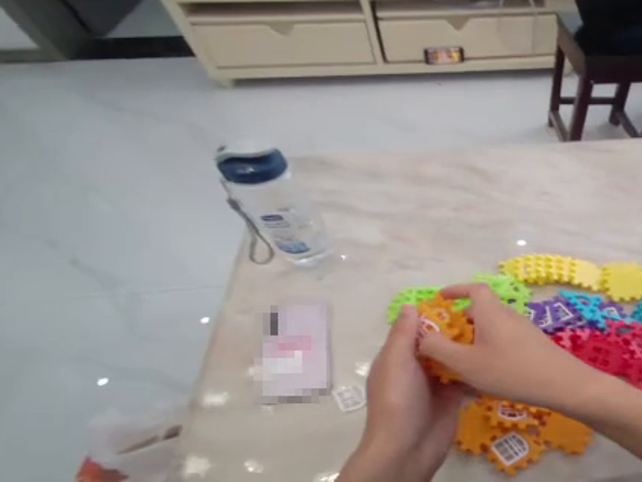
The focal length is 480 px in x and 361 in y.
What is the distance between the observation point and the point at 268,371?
58.3 centimetres

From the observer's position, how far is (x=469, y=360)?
0.299 meters

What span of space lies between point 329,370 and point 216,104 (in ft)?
5.968

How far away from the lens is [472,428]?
1.461 feet

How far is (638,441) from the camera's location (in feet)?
0.721

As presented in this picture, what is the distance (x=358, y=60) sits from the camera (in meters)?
1.858

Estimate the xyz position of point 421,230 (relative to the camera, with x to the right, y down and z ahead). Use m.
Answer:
(0.138, -0.020, 0.690)

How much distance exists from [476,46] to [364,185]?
139.3 centimetres

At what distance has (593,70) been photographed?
102.7 centimetres

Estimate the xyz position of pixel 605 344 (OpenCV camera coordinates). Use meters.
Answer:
(0.293, 0.149, 0.444)

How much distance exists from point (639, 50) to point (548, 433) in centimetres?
109.0

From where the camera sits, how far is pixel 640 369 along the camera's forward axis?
1.377ft

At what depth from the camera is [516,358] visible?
282mm

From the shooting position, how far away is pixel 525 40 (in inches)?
68.00

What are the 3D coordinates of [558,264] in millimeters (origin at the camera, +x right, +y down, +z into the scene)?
(294, 38, 561)

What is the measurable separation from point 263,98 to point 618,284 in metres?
1.848
